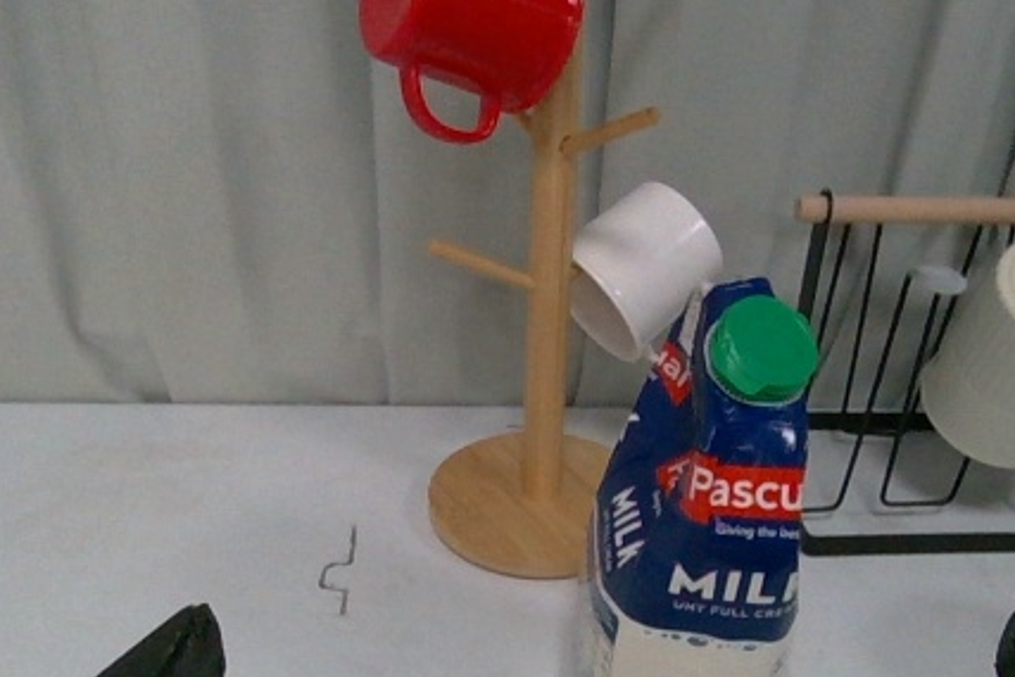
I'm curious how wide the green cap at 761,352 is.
0.030 m.

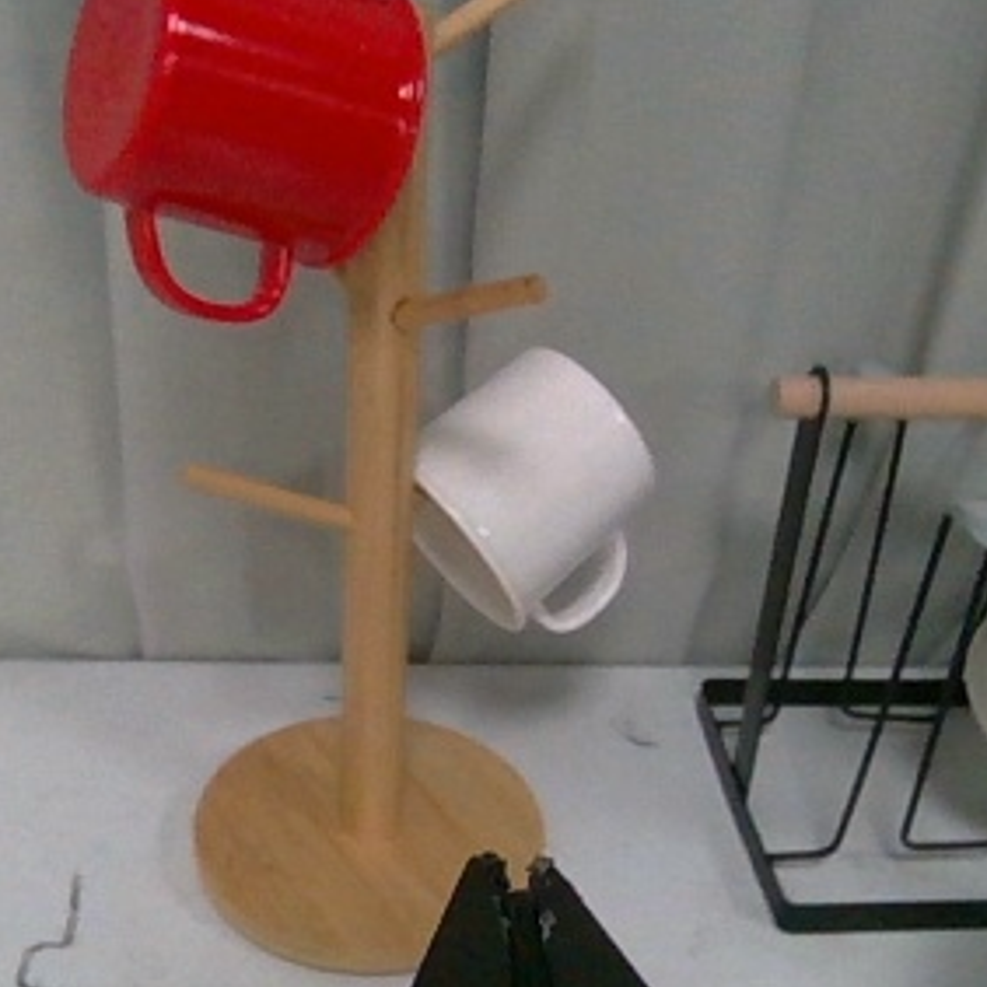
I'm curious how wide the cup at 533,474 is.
0.084 m.

